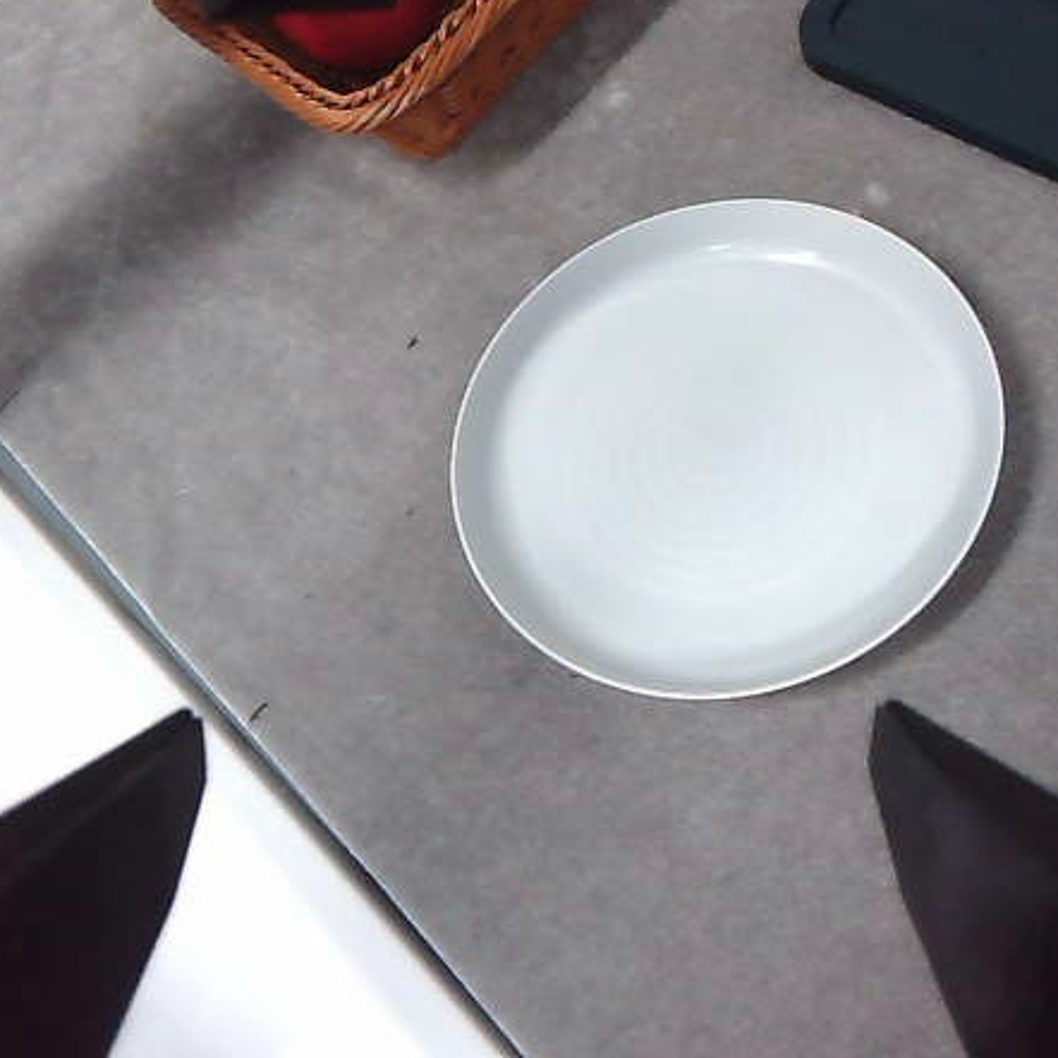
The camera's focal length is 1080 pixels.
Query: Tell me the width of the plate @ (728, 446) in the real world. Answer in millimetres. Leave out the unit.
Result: 184
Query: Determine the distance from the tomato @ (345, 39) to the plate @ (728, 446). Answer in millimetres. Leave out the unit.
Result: 244
